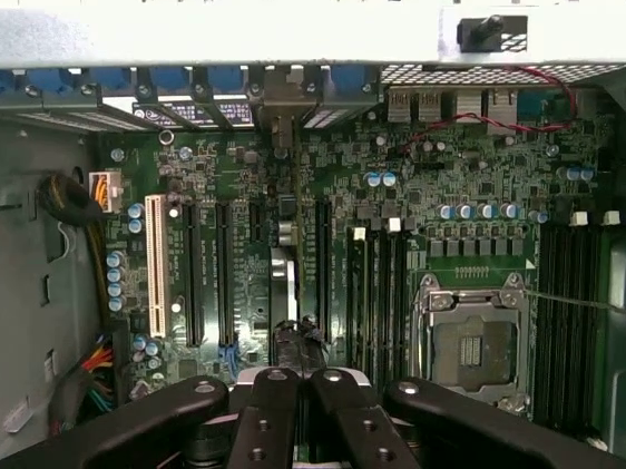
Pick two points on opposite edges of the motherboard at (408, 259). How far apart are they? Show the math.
Real span ~ 29.7 cm
Opposite edges: (106, 248), (574, 265)
Apparent span = sqrt((574 - 106)**2 + (265 - 248)**2) = 468 px
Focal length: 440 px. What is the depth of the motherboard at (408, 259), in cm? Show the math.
Distance from the camera = focal length * real span / apparent span = 440 * 29.7 / 468 = 27.9 cm
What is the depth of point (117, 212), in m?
0.269
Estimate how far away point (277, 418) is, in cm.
8.8
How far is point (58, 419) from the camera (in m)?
0.211
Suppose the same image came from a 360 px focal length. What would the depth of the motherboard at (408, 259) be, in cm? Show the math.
Distance from the camera = focal length * real span / apparent span = 360 * 29.7 / 468 = 22.8 cm
